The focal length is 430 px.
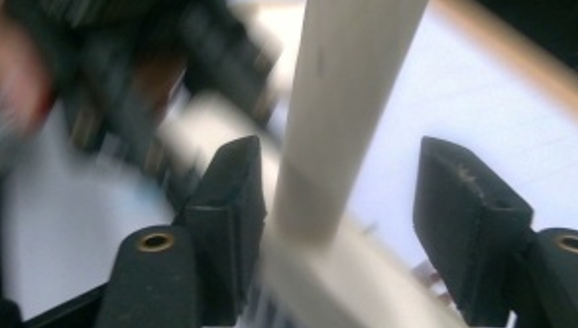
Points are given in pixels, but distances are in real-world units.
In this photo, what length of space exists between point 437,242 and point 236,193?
0.04m

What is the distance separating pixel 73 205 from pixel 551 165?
366 millimetres

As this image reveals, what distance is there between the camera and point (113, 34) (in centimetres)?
16.9

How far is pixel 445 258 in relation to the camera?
0.277 ft

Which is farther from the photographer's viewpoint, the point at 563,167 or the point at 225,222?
the point at 563,167

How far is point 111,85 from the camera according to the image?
0.504 feet

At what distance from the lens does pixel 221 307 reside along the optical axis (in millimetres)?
76

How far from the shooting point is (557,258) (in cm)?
6.3

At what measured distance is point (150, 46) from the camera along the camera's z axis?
182mm

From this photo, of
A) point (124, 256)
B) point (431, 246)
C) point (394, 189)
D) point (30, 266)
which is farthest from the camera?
point (394, 189)

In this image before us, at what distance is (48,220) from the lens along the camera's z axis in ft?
0.88

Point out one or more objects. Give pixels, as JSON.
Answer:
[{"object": "brush handle", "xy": [362, 71]}]

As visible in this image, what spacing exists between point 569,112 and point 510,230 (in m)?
0.41

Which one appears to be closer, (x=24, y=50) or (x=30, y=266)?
(x=24, y=50)

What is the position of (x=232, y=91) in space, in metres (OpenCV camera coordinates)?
(-0.023, -0.031, 0.180)

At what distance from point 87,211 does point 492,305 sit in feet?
0.85

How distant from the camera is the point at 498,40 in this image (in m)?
0.48

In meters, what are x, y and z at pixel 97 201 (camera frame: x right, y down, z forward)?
(-0.124, 0.024, 0.281)
